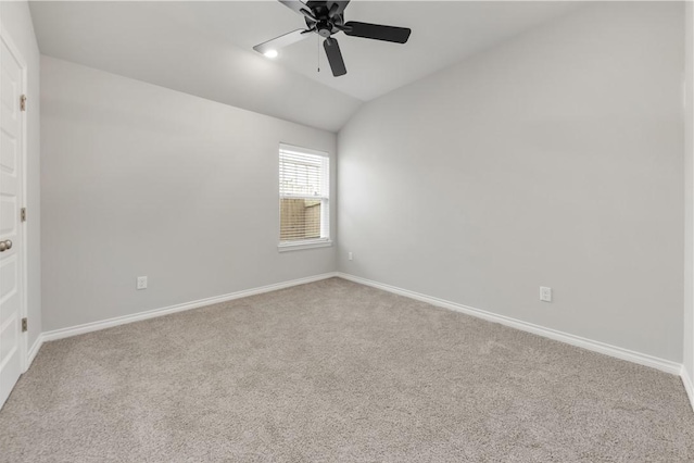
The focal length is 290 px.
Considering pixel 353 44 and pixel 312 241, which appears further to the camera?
pixel 312 241

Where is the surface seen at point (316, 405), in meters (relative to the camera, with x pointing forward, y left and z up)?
(1.60, 0.17, -0.97)

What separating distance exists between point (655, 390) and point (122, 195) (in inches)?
169

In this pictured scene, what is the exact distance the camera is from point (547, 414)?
153 centimetres

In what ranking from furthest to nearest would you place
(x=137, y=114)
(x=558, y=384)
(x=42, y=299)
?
(x=137, y=114), (x=42, y=299), (x=558, y=384)

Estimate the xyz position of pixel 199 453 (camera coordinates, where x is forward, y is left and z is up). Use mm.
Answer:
(1268, 654, -983)

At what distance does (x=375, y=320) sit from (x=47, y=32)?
3.57 metres

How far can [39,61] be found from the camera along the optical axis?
2.29 metres

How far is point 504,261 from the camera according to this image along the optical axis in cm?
274

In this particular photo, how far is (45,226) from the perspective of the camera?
7.67 feet

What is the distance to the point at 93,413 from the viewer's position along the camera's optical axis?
1518 millimetres

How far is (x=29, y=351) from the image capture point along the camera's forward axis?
79.2 inches

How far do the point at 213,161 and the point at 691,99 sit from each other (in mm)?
3911

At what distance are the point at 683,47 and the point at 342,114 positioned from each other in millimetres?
3227

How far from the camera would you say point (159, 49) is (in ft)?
8.40

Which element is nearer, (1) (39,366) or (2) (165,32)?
(1) (39,366)

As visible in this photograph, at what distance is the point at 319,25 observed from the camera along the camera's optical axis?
76.3 inches

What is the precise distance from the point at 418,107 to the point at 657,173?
2191 millimetres

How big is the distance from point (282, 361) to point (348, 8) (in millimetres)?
2744

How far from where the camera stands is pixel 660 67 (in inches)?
76.7

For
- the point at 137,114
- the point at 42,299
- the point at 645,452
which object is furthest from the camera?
the point at 137,114

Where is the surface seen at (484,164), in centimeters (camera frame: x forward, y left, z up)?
(284, -136, 66)
